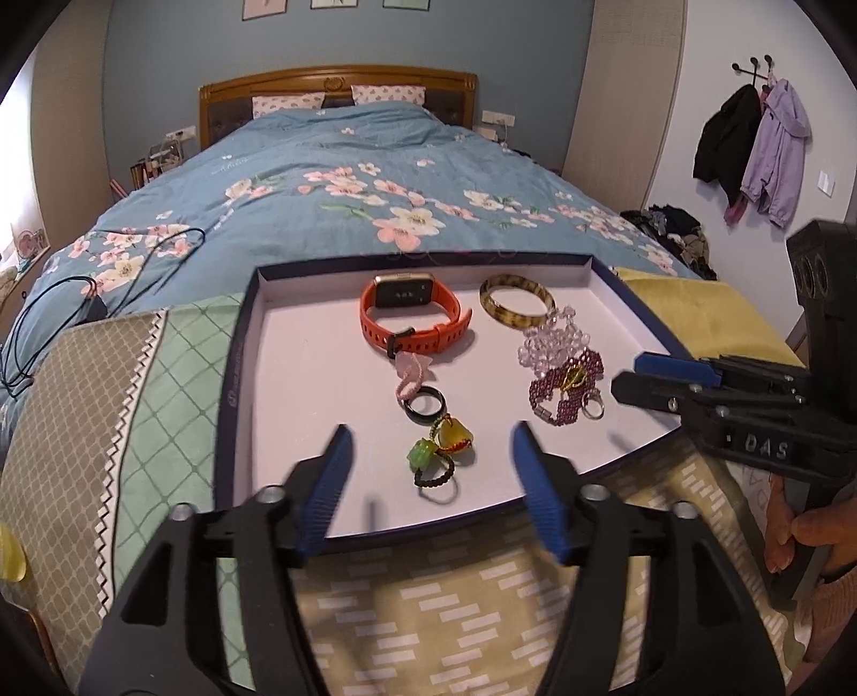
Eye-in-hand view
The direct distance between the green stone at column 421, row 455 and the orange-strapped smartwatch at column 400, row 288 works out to 12.1 centimetres.
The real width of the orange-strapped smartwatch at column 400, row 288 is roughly 6.8 centimetres.
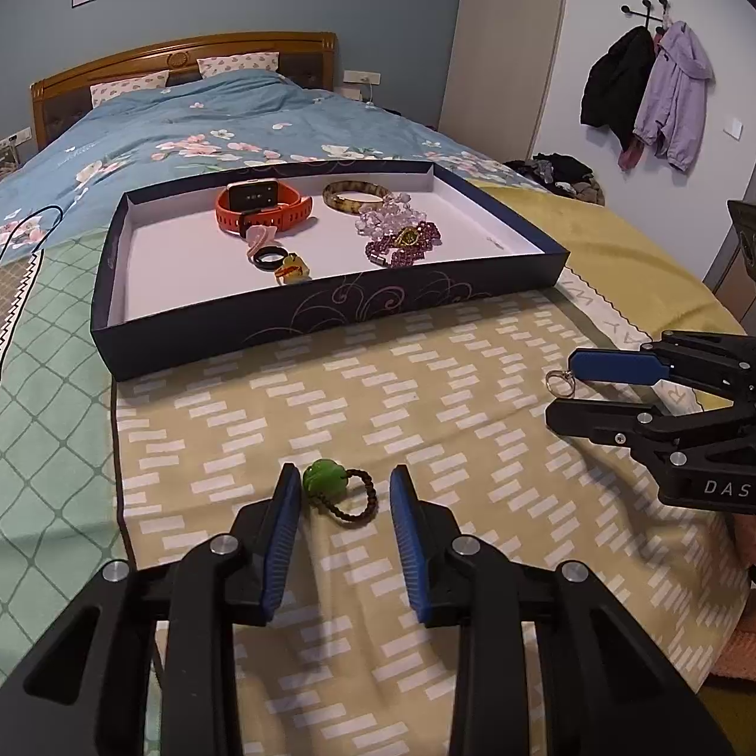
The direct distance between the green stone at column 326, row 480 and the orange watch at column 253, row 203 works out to 23.9 centimetres.
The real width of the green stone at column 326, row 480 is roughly 1.5 centimetres.
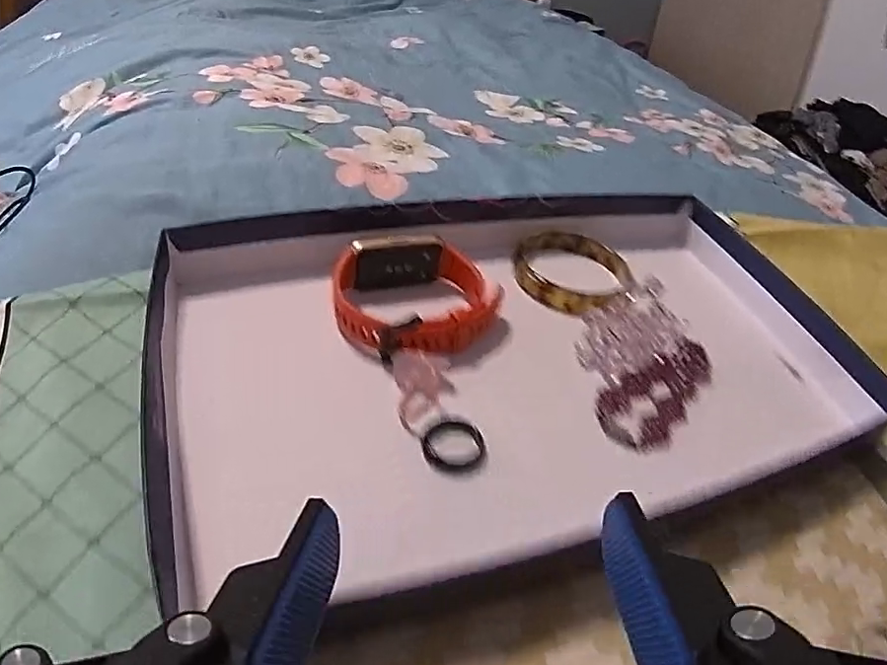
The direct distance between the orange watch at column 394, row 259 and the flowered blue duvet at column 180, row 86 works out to 49.5 centimetres.
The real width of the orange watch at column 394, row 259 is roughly 7.0 centimetres.
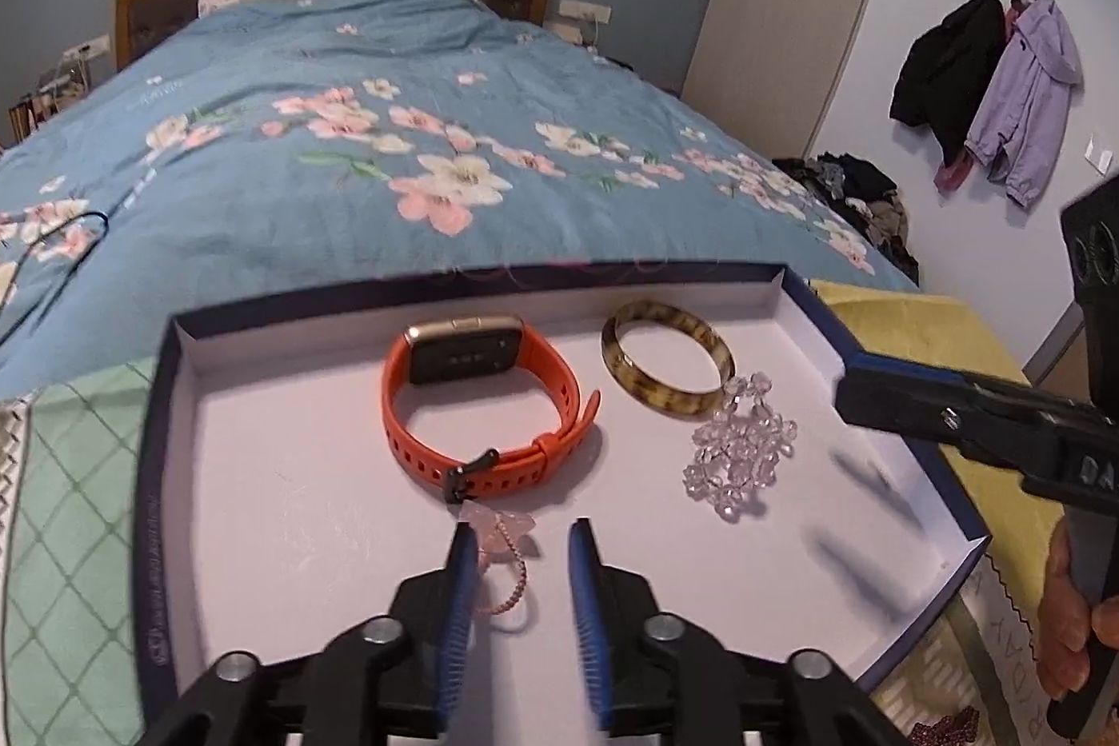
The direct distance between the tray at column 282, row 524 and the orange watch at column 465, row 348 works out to 8.5 centimetres.
